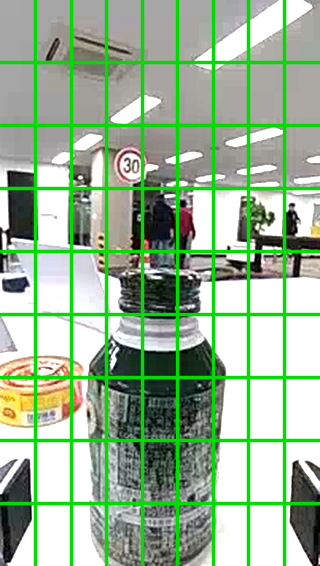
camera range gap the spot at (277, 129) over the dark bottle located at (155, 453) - 19.3 ft
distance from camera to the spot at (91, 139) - 24.2 ft
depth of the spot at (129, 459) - 0.5 ft
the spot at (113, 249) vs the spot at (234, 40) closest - the spot at (234, 40)
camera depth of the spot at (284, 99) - 15.6 ft
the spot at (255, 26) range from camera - 10.1 ft
